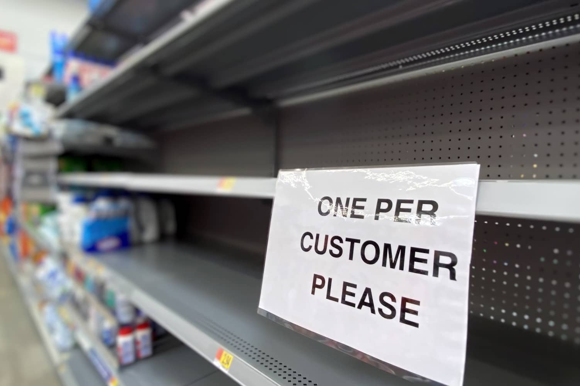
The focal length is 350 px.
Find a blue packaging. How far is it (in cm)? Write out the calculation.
Location: (104, 225)
Endpoints: (101, 251), (109, 193)
Span in the image = √((109 - 101)² + (251 - 193)²) = 59 px
Physical span ≈ 26.1 cm
Depth = focal length × physical span / span in the image = 350 × 26.1 / 59 = 154.8 cm
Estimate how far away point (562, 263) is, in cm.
85.6
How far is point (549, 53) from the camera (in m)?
0.852
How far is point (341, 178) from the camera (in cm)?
73.6
